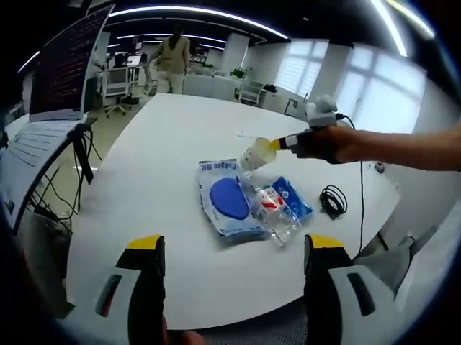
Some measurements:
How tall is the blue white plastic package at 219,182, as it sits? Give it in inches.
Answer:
I'd say 1 inch.
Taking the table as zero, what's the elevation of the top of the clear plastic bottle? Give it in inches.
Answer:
Its top is 2 inches up.
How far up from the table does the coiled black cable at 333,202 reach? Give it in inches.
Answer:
It stands 1 inch high.
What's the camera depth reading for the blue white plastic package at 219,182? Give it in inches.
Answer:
It's about 14 inches away.
